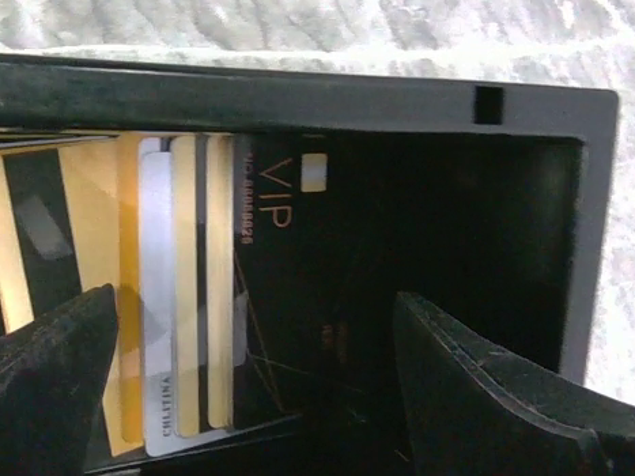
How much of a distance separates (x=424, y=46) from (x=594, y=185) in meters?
0.09

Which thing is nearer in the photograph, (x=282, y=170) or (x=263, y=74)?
(x=263, y=74)

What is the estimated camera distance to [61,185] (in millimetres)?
146

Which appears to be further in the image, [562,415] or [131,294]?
[131,294]

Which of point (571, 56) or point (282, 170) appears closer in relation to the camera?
point (282, 170)

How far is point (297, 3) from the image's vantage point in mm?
172

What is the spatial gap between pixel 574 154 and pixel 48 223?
0.12 metres

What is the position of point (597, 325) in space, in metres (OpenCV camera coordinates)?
(0.115, 0.036, 0.253)

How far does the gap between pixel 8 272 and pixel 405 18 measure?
0.14 m

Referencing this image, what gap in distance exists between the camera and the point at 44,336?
106 mm

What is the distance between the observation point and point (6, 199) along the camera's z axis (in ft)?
0.46

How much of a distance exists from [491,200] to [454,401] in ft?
0.20

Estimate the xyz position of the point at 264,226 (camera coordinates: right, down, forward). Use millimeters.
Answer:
(-16, -4, 176)

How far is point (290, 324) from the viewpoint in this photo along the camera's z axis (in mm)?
185

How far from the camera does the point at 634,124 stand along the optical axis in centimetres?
24.1

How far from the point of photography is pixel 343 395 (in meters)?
0.20

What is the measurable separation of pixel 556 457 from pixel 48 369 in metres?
0.08

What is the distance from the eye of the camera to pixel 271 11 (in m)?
0.17

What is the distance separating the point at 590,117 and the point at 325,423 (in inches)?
4.87

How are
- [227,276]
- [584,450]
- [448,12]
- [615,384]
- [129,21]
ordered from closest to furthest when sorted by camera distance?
[584,450]
[129,21]
[227,276]
[448,12]
[615,384]

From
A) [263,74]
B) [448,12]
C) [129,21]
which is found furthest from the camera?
[448,12]

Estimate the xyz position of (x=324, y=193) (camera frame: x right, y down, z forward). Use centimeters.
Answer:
(0.2, -1.4, 18.2)

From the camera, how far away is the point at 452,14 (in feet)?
0.64
